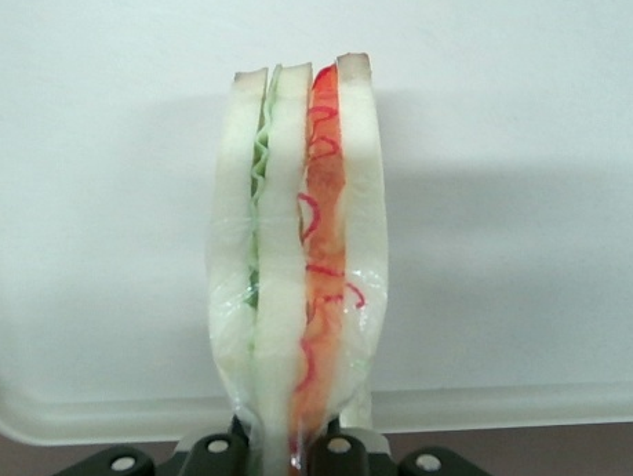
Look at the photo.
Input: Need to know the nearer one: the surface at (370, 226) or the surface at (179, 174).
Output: The surface at (370, 226)
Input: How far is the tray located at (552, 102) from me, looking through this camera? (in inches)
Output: 9.6 in
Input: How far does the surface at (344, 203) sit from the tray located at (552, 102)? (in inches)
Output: 6.2 in
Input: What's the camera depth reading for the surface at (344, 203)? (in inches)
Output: 5.4 in
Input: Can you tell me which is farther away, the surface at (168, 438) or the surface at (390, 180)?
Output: The surface at (168, 438)
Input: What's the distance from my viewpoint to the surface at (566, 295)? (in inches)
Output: 10.7 in
